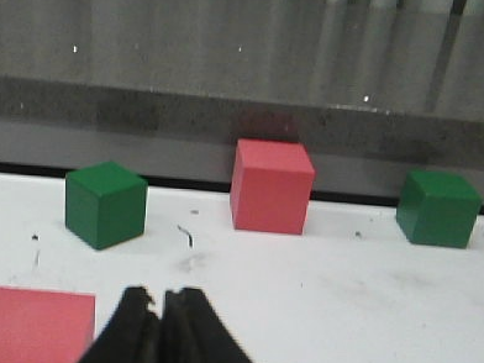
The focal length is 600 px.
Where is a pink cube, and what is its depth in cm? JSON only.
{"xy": [274, 172], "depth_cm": 49.6}
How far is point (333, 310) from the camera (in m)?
0.433
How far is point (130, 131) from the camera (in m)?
0.564
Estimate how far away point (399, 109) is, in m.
0.558
